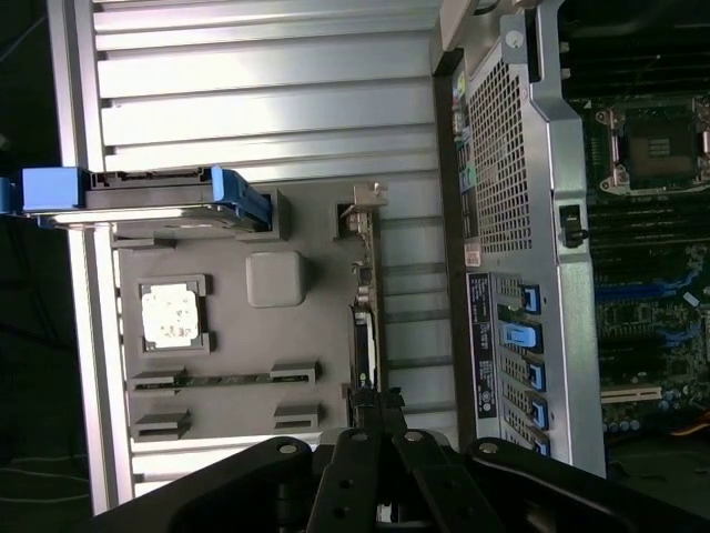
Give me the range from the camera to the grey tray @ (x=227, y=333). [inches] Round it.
14
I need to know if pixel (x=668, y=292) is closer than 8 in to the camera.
no
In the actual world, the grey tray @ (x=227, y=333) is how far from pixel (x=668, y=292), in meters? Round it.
0.36
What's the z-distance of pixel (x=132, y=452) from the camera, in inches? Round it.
15
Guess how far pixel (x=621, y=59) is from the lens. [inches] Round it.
14
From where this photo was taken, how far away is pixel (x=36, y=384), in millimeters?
1192
